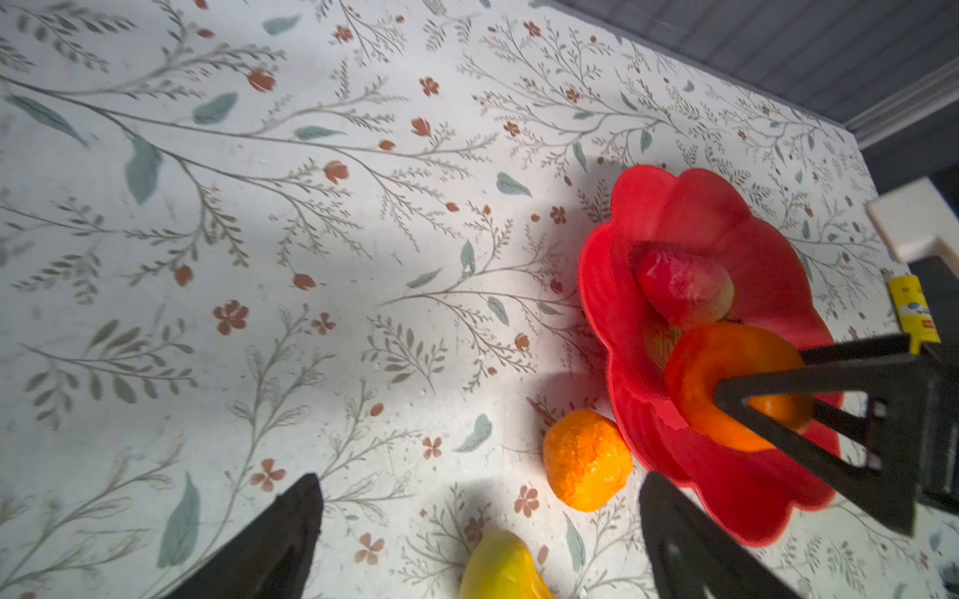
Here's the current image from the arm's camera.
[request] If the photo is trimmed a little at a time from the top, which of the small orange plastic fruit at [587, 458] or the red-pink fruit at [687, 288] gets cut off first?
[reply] the red-pink fruit
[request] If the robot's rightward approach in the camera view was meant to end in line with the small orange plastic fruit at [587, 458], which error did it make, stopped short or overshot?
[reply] stopped short
